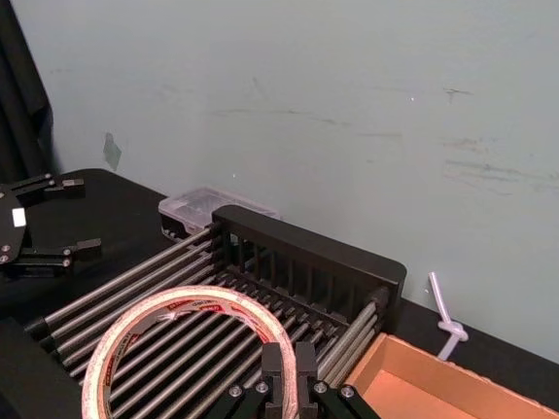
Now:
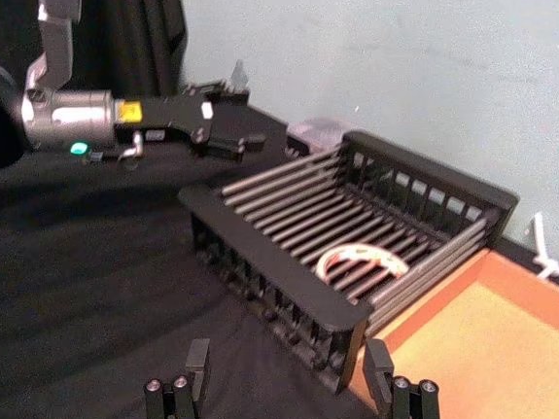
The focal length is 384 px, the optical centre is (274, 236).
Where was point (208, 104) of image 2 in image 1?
[20, 210]
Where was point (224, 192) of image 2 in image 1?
[49, 319]
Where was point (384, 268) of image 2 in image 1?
hidden
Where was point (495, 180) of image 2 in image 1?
[384, 240]
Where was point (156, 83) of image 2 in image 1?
[21, 164]
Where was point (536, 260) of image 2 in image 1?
[440, 325]
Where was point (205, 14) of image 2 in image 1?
[65, 87]
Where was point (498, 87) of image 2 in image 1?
[365, 144]
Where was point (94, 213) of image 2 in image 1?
out of view
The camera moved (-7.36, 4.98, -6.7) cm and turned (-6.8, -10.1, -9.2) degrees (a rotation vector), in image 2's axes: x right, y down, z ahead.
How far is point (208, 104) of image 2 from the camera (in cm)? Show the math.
In image 1: (20, 210)
Lens distortion: small
Corrected for the turn = (20, 210) rotated by (6.8, 10.1, 9.2) degrees = (114, 136)
Parallax in x = 114 - 208 = -94 px
Pixels from centre = 114 - 274 = -160 px
Depth = (focal length × move right - pixels from centre × move ahead) / parallax = (384 × (-7.36) - (-160) × (-6.7)) / (-94) = (-2826.24 - 1072) / (-94) = -3898.24 / (-94) = 41.5 cm
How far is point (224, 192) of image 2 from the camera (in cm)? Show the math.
In image 1: (49, 319)
Lens distortion: small
Corrected for the turn = (49, 319) rotated by (6.8, 10.1, 9.2) degrees = (128, 239)
Parallax in x = 128 - 224 = -96 px
Pixels from centre = 128 - 274 = -146 px
Depth = (focal length × move right - pixels from centre × move ahead) / parallax = (384 × (-7.36) - (-146) × (-6.7)) / (-96) = (-2826.24 - 978.2) / (-96) = -3804.44 / (-96) = 39.6 cm
